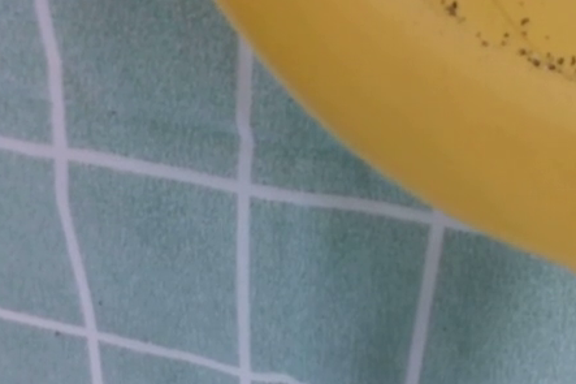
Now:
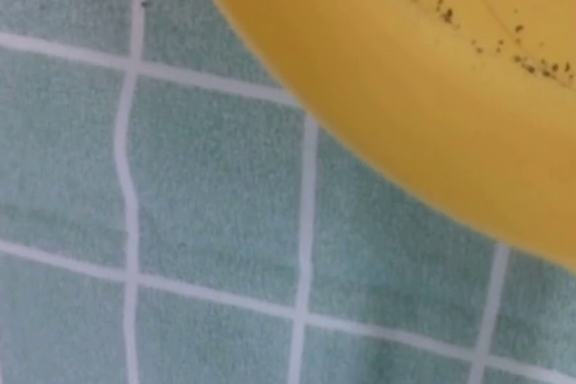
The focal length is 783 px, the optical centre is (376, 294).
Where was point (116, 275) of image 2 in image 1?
[44, 151]
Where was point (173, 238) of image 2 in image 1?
[100, 106]
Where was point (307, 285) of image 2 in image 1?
[249, 152]
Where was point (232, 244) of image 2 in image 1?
[164, 108]
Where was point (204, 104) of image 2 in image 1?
out of view
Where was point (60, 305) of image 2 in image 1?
out of view
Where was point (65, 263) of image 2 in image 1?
out of view
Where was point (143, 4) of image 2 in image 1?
out of view
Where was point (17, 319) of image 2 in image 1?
out of view
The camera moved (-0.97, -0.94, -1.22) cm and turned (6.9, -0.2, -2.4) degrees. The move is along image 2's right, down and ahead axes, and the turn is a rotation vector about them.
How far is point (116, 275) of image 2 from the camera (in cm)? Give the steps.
Match in image 1: (44, 151)
Lens distortion: small
Corrected for the turn = (44, 151) rotated by (-6.9, 0.2, 2.4) degrees = (57, 233)
Shift in x = 57 - 116 = -59 px
Pixels from centre = 57 - 376 = -319 px
Depth = (focal length * move right - pixels from centre * move ahead) / shift = (783 * (-0.97) - (-319) * (-1.22)) / (-59) = (-759.51 - 389.18) / (-59) = -1148.69 / (-59) = 19.5 cm
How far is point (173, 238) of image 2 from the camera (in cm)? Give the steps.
Match in image 1: (100, 106)
Lens distortion: small
Corrected for the turn = (100, 106) rotated by (-6.9, 0.2, 2.4) degrees = (115, 193)
Shift in x = 115 - 173 = -58 px
Pixels from centre = 115 - 376 = -261 px
Depth = (focal length * move right - pixels from centre * move ahead) / shift = (783 * (-0.97) - (-261) * (-1.22)) / (-58) = (-759.51 - 318.42) / (-58) = -1077.93 / (-58) = 18.6 cm
